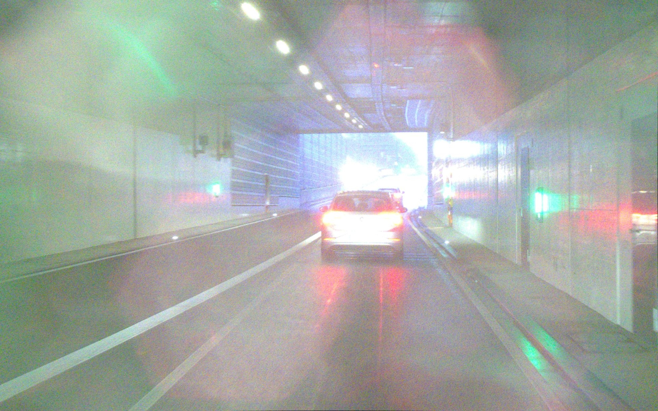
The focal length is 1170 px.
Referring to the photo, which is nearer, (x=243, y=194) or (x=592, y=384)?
(x=592, y=384)

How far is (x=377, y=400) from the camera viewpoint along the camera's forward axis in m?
8.42

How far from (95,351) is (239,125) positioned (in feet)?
124

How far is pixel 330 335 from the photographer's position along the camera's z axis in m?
12.1

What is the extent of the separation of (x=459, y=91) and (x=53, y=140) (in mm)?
22637

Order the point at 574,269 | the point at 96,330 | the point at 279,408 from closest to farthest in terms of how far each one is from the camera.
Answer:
1. the point at 279,408
2. the point at 96,330
3. the point at 574,269

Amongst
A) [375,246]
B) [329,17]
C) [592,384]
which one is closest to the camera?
[592,384]

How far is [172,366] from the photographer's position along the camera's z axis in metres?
9.89

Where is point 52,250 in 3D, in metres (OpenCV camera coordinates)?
(-5.48, 0.97, 23.47)

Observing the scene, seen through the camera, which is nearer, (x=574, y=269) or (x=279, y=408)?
(x=279, y=408)

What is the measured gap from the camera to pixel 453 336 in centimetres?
1231

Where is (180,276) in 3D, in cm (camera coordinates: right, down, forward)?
(-242, 124, 1945)

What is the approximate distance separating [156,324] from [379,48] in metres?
18.2

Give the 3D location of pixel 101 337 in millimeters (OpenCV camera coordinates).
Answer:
(-2228, 1335, 11602)

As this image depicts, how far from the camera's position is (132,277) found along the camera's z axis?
63.1ft

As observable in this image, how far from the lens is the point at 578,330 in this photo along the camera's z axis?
498 inches

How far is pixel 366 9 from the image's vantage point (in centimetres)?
2340

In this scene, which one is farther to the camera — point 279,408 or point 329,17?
point 329,17

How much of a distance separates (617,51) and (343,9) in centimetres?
1095

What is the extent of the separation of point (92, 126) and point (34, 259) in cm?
477

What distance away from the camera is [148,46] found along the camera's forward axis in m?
29.1

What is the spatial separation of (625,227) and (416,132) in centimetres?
6072

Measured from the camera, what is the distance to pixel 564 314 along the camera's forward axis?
46.8ft
